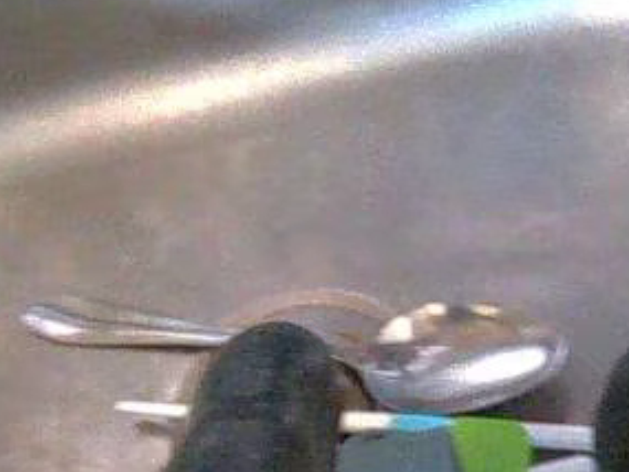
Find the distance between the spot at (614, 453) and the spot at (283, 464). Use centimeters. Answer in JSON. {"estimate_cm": 4.3}
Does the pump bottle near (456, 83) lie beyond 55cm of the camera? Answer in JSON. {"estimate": null}
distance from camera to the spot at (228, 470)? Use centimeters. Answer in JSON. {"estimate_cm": 7.0}
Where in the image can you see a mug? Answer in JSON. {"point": null}
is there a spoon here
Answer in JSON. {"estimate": true}
